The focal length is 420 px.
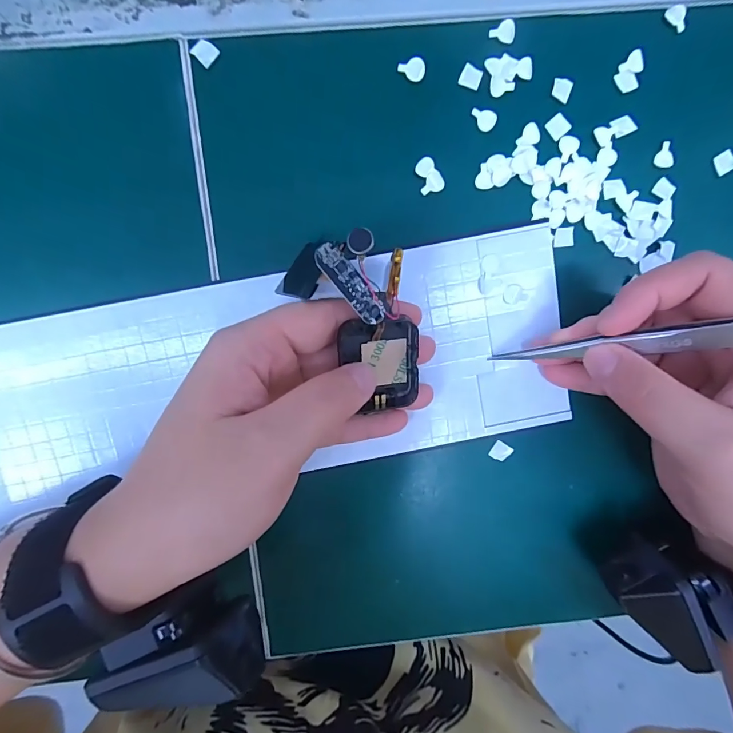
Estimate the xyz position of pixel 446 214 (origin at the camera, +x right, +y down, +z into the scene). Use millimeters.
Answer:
(38, -71, 194)

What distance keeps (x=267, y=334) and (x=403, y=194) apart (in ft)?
0.318

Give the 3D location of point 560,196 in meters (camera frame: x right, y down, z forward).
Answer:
(0.090, -0.080, 0.194)

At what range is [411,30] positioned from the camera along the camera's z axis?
7.15 inches

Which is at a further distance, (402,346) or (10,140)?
(10,140)

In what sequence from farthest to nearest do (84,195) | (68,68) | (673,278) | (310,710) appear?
1. (84,195)
2. (68,68)
3. (310,710)
4. (673,278)

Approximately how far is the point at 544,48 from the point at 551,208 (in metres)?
0.069

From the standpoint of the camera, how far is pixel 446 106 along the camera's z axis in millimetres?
187

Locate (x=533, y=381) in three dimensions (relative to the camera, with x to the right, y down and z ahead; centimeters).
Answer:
(8.4, 0.7, 20.8)

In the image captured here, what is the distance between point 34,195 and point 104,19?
454mm

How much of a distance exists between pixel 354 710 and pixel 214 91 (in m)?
0.309

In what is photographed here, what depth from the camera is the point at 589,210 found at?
0.195m

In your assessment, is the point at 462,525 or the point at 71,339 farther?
the point at 462,525

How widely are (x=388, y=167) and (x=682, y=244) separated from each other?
147 millimetres

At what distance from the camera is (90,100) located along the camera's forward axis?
0.488 meters

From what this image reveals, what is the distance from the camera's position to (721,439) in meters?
0.136

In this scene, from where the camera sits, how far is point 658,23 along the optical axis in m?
0.187

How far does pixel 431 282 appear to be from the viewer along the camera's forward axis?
193mm

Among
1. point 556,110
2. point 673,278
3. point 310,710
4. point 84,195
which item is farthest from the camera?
point 84,195

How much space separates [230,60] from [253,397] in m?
0.151

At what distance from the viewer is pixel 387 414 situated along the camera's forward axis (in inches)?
7.64

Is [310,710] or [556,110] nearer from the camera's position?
[556,110]

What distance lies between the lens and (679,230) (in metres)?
0.199
